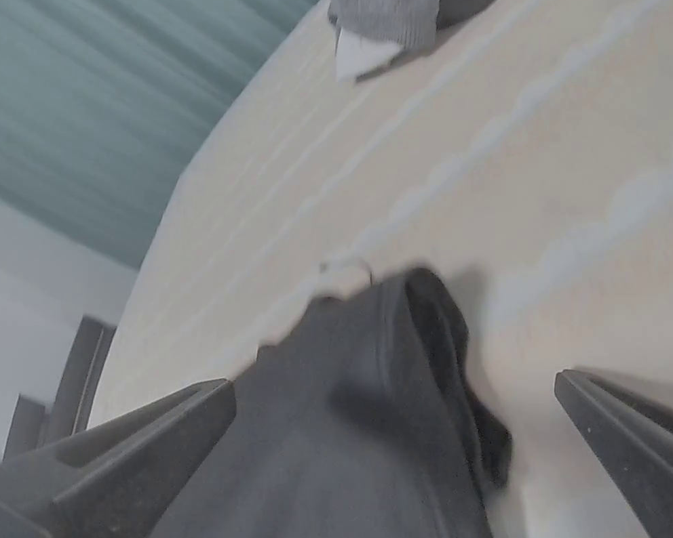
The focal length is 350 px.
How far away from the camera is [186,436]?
0.265ft

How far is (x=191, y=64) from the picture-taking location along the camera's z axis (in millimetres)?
1380

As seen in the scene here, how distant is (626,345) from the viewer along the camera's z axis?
0.078 metres

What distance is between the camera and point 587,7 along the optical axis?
0.117 metres

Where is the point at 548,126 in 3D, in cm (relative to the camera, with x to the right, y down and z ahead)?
(8.8, -5.8, 12.2)

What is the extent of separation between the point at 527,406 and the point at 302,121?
372mm

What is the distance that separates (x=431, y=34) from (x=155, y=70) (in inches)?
65.85

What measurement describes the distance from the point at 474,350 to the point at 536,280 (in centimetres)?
3.3

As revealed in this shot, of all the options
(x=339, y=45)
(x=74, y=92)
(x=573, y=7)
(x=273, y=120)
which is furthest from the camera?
(x=74, y=92)

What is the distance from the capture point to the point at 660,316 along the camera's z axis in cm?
7.3

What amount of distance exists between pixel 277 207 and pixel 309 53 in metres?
0.397

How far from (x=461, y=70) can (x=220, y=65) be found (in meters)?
1.563

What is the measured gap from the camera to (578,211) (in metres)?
0.102

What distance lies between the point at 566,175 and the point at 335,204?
0.156m

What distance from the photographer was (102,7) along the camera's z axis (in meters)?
1.130

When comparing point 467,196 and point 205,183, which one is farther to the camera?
point 205,183

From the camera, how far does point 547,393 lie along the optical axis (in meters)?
0.093

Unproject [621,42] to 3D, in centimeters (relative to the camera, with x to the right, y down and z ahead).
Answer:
(12.1, -9.3, 9.9)

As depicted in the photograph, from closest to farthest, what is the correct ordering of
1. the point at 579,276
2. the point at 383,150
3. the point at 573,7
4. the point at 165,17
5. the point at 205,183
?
the point at 579,276 → the point at 573,7 → the point at 383,150 → the point at 205,183 → the point at 165,17

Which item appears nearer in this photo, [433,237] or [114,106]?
[433,237]

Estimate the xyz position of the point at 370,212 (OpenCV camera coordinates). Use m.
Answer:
(0.020, -0.033, 0.203)

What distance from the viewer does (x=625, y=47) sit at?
0.098m

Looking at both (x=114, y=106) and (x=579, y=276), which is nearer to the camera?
(x=579, y=276)
